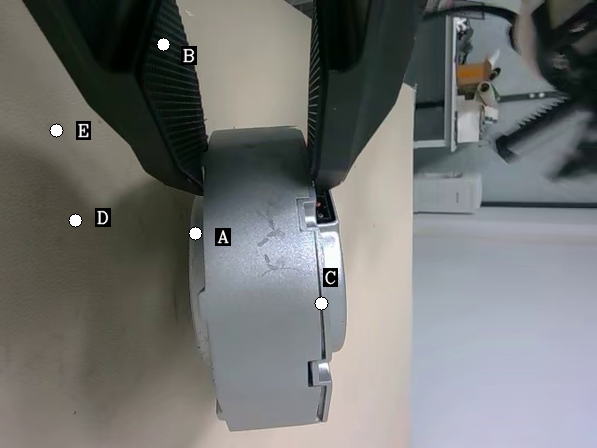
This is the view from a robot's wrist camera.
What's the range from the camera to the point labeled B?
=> Roughly 6.8 centimeters
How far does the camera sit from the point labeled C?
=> Roughly 8.4 centimeters
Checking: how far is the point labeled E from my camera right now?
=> Roughly 9.3 centimeters
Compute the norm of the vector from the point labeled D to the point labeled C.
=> Roughly 6.8 centimeters
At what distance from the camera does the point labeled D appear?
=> Roughly 9.7 centimeters
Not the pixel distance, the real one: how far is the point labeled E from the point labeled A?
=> Roughly 4.5 centimeters
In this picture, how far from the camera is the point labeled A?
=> Roughly 9.0 centimeters
